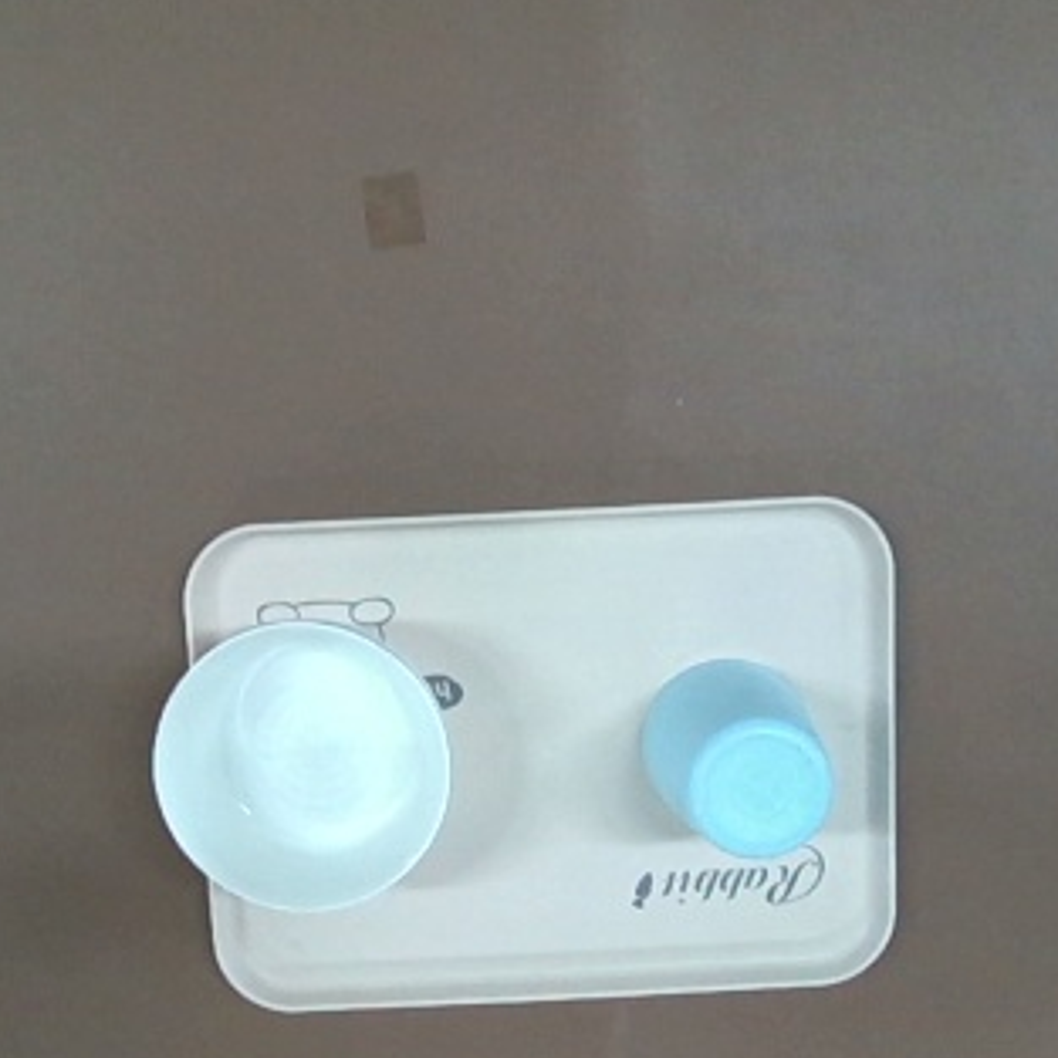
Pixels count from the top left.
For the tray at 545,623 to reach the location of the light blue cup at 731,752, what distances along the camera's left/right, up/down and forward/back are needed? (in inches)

2.5 to the right, then 1.9 down, then 3.7 back

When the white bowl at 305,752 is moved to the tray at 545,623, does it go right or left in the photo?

right

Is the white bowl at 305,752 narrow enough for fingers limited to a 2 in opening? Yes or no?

no

